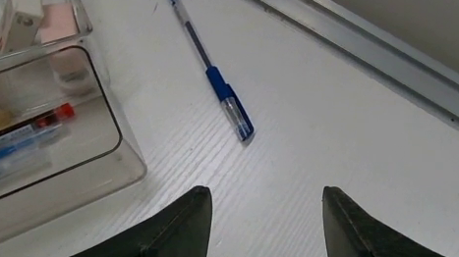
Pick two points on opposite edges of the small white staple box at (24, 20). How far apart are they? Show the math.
Real size ≈ 2.5 cm
Endpoints: (3, 14), (39, 24)
Apparent size = √((39 - 3)² + (24 - 14)²) = 37 px
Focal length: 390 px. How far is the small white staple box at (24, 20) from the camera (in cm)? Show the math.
Distance = focal length × real size / apparent size = 390 × 2.5 / 37 = 26.4 cm
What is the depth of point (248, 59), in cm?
31.0
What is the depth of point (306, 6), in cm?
34.3
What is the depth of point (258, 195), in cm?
27.0
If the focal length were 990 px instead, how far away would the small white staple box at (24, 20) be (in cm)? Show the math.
Distance = focal length × real size / apparent size = 990 × 2.5 / 37 = 66.9 cm
